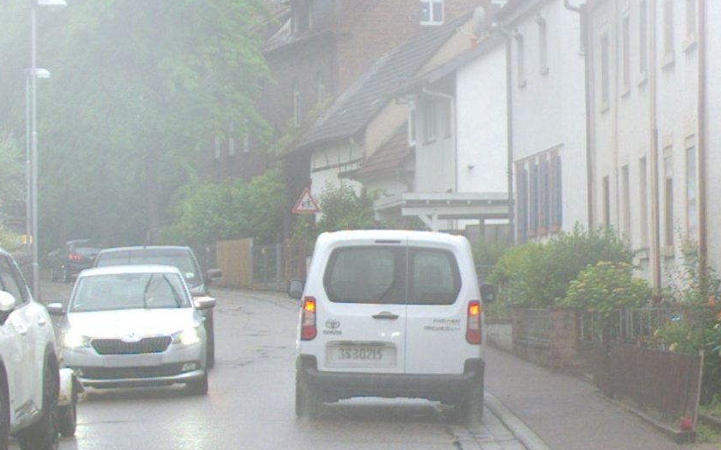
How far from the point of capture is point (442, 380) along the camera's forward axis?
88.1 ft

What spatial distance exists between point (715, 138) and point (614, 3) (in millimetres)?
14827

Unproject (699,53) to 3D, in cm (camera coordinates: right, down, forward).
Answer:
(478, -240, 4175)

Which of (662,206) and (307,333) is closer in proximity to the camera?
(307,333)

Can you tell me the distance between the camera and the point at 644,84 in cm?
4892

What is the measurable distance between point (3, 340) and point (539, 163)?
4779cm

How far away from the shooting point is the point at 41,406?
20766mm

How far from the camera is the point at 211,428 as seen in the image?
88.9 feet

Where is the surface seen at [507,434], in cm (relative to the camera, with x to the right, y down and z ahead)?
(132, 187, 2637)

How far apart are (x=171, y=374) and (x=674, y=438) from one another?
8798 mm

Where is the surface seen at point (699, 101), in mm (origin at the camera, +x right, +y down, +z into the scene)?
(4662, -1695, 40697)

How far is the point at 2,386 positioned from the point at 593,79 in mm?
41383

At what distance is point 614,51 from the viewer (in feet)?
174

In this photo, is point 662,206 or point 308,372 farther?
point 662,206

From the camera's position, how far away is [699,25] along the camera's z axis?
40282 mm

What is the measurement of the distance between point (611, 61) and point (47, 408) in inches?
1565

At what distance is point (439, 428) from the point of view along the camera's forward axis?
2737 cm

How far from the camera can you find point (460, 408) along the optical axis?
2766cm

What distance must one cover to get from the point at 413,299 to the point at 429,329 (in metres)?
0.30

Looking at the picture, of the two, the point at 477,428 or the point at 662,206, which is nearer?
the point at 477,428

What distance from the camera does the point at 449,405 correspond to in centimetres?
2740
